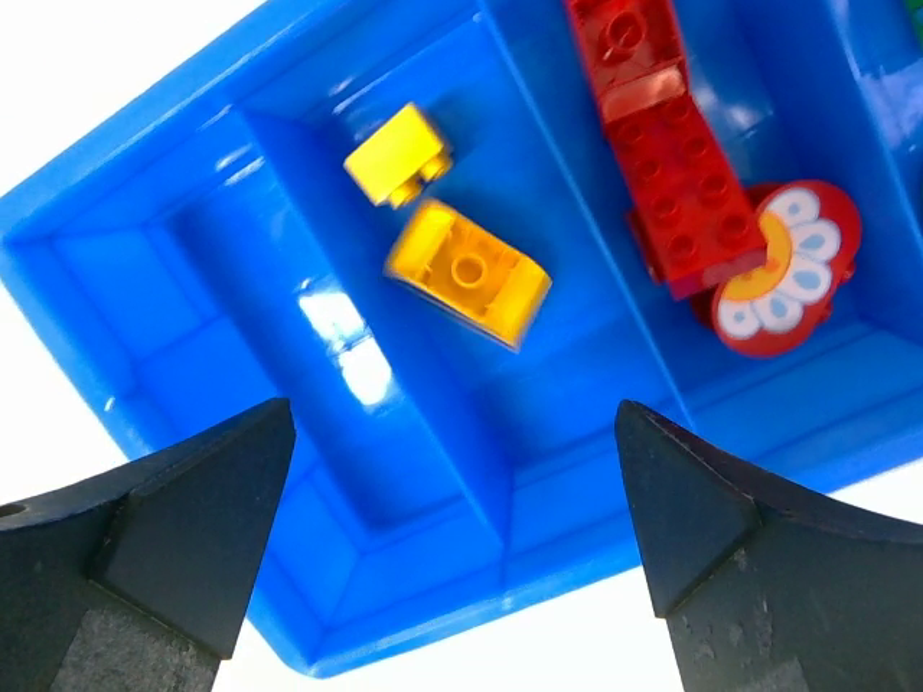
**Check whether the red lego located at (694, 222) sits less than 200 millimetres away from the jaw tips.**
yes

